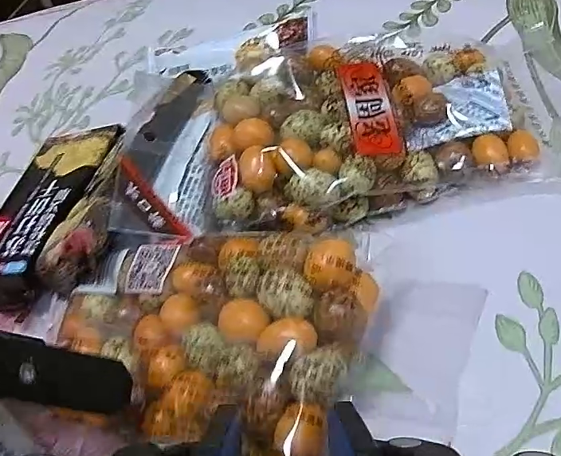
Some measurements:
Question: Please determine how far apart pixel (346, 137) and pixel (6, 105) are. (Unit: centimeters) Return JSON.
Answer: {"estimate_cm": 28.8}

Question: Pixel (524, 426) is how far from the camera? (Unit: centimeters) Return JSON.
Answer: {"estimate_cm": 16.7}

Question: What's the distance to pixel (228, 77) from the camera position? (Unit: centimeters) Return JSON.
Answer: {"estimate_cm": 28.7}

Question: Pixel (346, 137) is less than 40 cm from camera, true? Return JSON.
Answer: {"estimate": true}

